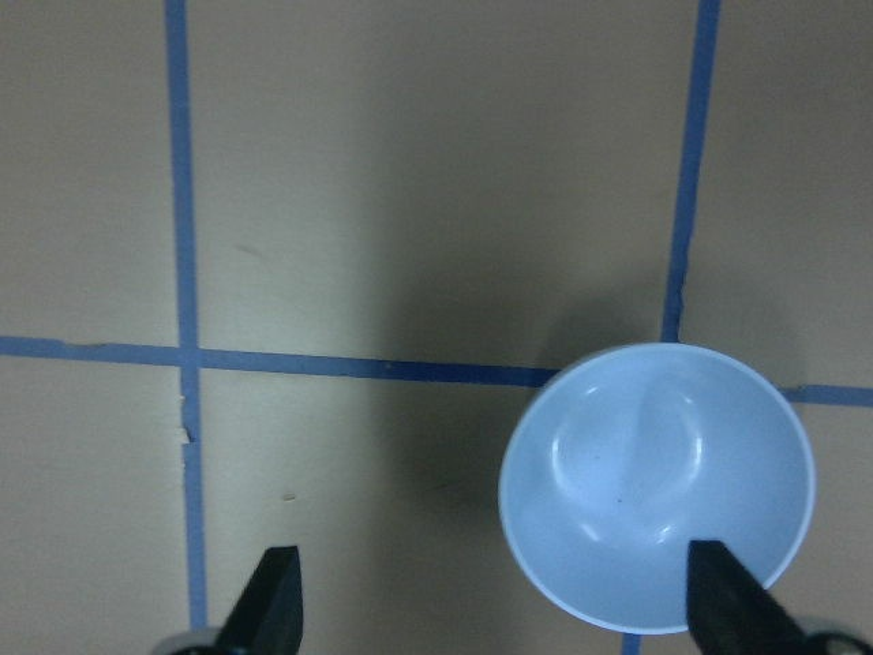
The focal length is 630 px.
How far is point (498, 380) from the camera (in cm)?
32.2
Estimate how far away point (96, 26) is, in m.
0.291
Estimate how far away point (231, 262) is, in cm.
31.1
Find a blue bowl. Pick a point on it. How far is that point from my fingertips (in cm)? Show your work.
Where the fingertips would meet: pixel (489, 556), depth ~ 16.0 cm
Blue bowl: pixel (656, 446), depth ~ 31.4 cm
Forward = object depth - fingertip depth = 31.4 - 16.0 = 15.4 cm
Right of the fingertips ~ 9.5 cm
Down from the fingertips ~ 0.0 cm
Distance = sqrt(forward**2 + right**2 + down**2) = sqrt(15.4**2 + 9.5**2 + 0.0**2) = 18.1 cm
